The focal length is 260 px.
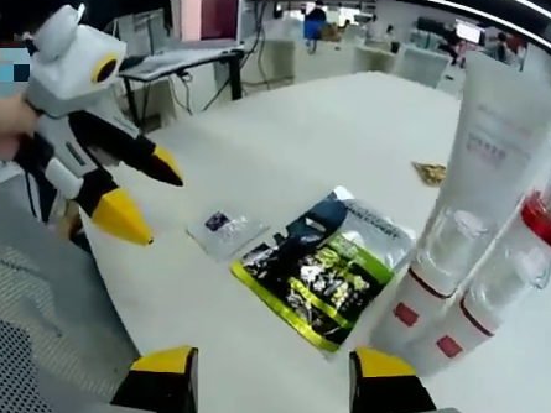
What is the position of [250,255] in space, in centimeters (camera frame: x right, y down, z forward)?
(-2.2, 4.4, 23.5)

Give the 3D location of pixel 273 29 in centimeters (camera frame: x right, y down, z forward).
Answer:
(-2.8, -234.2, 285.9)

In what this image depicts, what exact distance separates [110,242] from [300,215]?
21.8 centimetres

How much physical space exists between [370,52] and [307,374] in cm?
267.7

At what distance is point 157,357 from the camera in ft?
0.277

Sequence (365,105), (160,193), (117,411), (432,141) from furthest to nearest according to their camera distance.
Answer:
1. (365,105)
2. (432,141)
3. (160,193)
4. (117,411)

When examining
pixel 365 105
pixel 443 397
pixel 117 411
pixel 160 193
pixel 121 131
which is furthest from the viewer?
pixel 365 105

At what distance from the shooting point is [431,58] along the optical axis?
1.352 meters

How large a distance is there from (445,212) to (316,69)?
2.943 meters

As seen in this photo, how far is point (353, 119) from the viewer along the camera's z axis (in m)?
0.498

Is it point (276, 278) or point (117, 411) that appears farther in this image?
point (276, 278)

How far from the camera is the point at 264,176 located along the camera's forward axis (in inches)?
13.28

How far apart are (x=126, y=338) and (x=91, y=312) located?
4.1 centimetres

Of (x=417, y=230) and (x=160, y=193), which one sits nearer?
(x=417, y=230)

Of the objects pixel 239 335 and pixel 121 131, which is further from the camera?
pixel 121 131

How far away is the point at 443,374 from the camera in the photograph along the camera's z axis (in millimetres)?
136

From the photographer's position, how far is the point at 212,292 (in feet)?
0.680

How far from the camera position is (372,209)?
0.910ft

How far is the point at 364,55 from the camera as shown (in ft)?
7.037

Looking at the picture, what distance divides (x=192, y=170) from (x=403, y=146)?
345 mm

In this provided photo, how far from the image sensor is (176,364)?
0.268 ft

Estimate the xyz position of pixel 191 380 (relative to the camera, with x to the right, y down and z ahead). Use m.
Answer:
(-0.030, 0.061, 0.075)

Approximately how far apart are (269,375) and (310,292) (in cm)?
7.4
